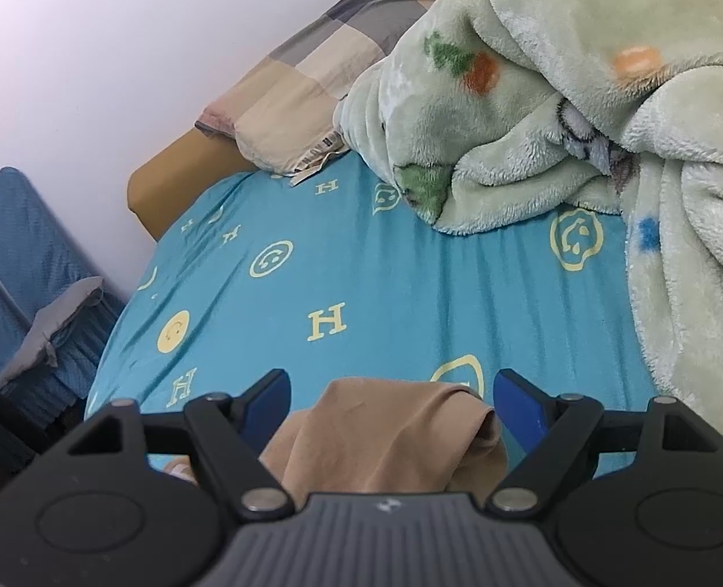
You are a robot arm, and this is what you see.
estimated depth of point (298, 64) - 88.6 cm.
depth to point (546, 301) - 32.1 cm.
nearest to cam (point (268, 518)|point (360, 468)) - Point (268, 518).
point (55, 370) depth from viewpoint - 93.9 cm.
